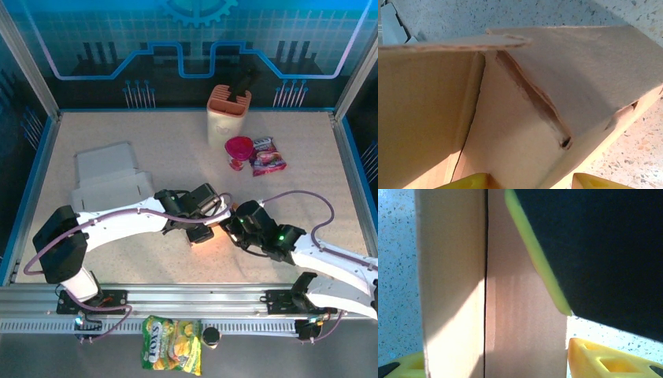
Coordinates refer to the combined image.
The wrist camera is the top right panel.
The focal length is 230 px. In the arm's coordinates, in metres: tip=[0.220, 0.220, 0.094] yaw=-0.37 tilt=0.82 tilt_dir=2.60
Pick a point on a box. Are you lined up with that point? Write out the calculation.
Box: pixel (534, 134)
Spot straight below the gripper: (531, 185)
Error right in the picture ~ 0.012 m
Error up in the picture ~ 0.032 m
Picture right, in the arm's axes = (cos(yaw), sin(yaw)) = (cos(-0.37), sin(-0.37)) = (0.932, -0.362)
Picture up, in the arm's axes = (-sin(yaw), cos(yaw)) = (0.362, 0.932)
Move = error right * picture right + error up * picture up = 0.012 * (0.932, -0.362) + 0.032 * (0.362, 0.932) = (0.023, 0.025) m
New position = tip + move = (0.220, 0.220) + (0.023, 0.025) = (0.243, 0.245) m
Distance to move = sqrt(0.023**2 + 0.025**2) = 0.034 m
Lined up (within 0.02 m)? 0.034 >= 0.02, so no
